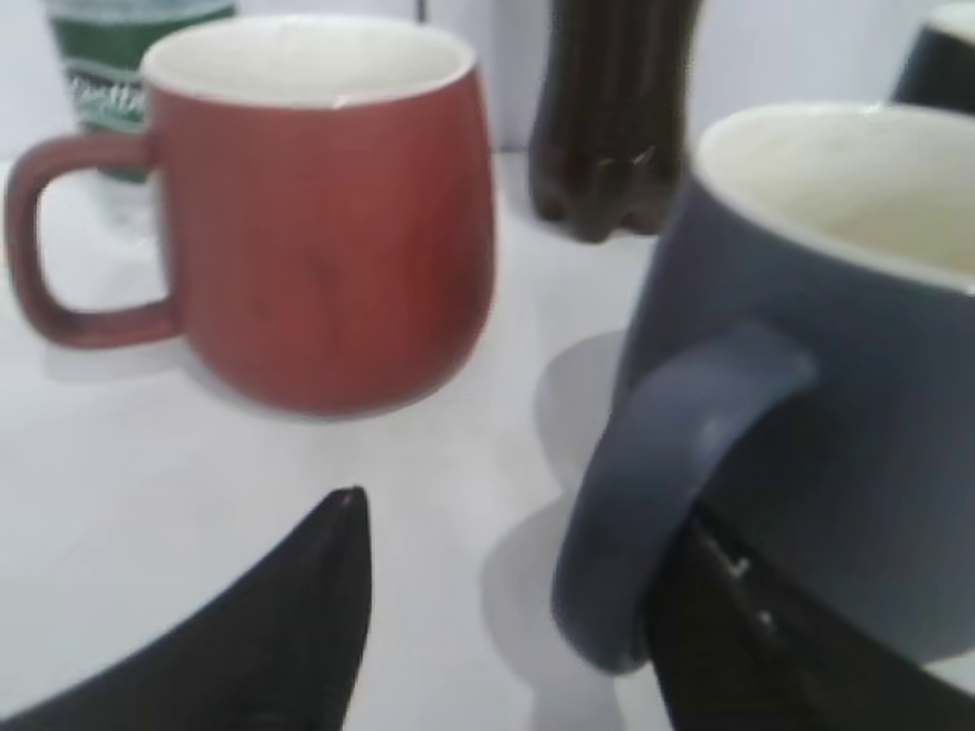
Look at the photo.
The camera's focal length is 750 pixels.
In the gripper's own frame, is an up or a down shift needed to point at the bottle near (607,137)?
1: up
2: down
1
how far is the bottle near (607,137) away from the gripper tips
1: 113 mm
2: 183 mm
2
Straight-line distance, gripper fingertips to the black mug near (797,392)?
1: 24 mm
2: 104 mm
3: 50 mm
3
